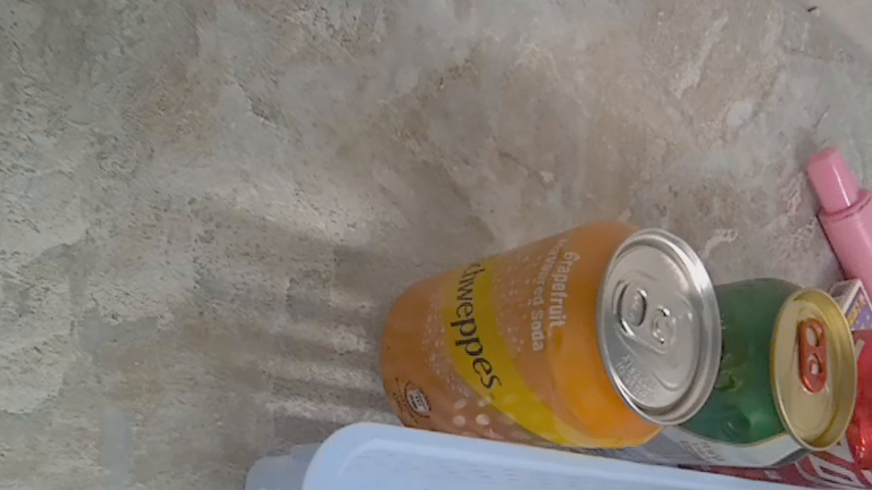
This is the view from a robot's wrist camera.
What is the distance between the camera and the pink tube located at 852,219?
Maybe 46.5 cm.
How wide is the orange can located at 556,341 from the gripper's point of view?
roughly 5.8 cm
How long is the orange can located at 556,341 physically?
It's about 11.5 cm long.
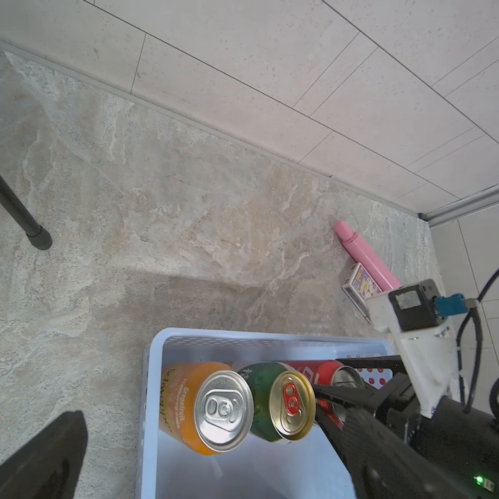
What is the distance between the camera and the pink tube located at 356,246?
Maybe 49.6 cm.
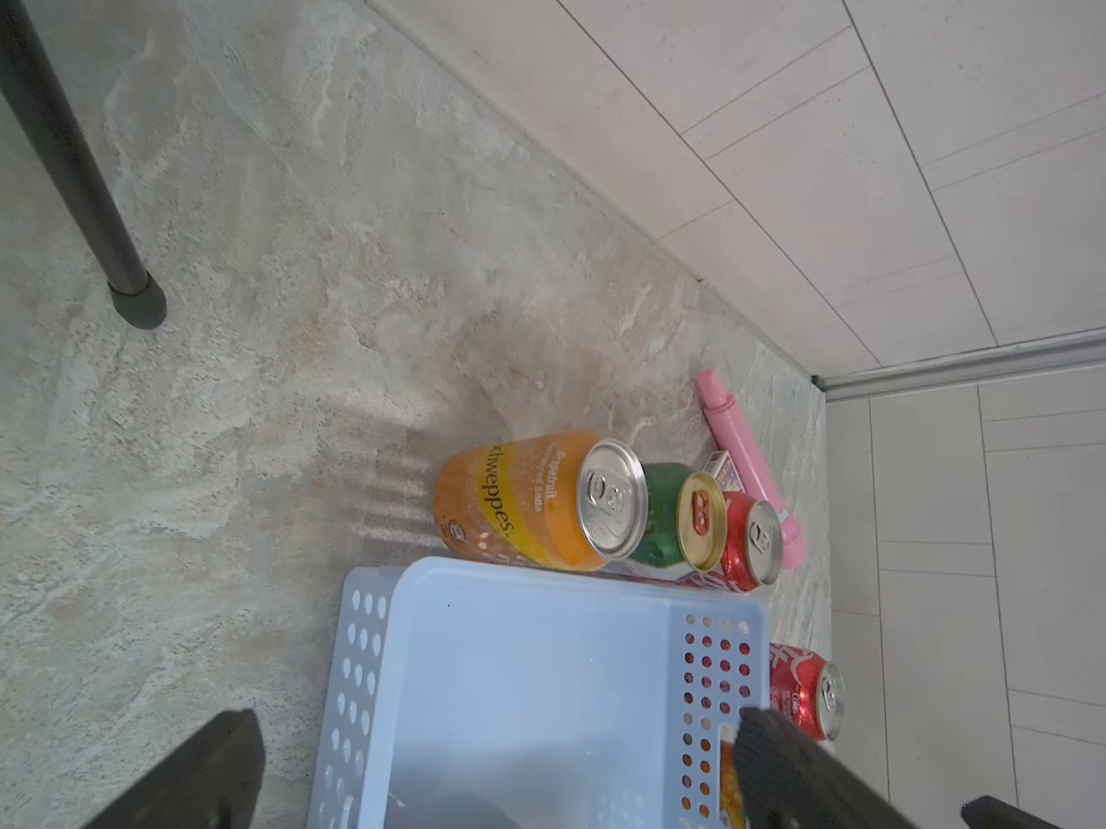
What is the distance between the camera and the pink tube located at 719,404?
Maybe 50.7 cm.
